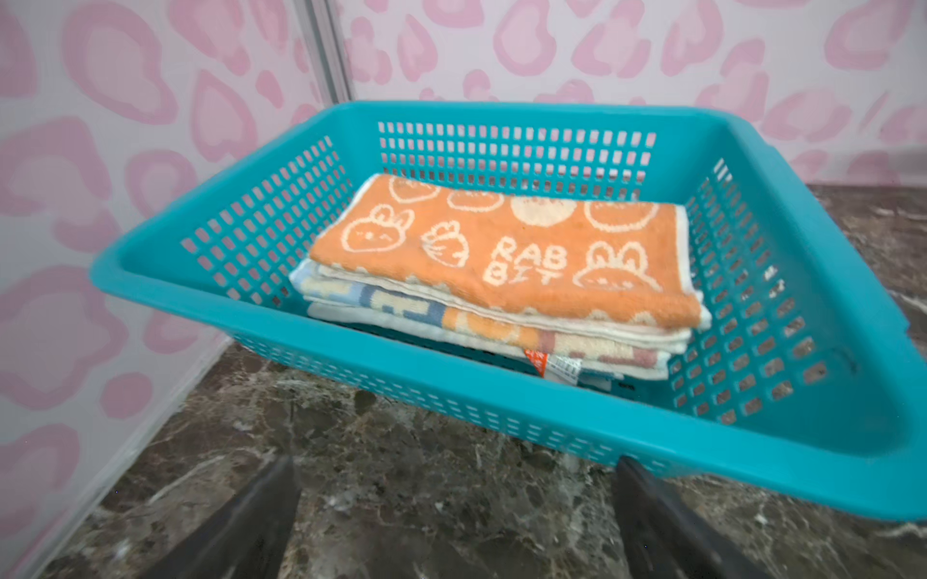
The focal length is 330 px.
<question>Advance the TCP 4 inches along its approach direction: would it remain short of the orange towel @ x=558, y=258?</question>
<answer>yes</answer>
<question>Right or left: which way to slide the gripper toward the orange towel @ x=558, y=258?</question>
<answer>right</answer>
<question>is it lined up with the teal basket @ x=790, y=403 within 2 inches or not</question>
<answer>no</answer>
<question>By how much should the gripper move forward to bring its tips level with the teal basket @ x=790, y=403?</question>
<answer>about 0.028 metres</answer>
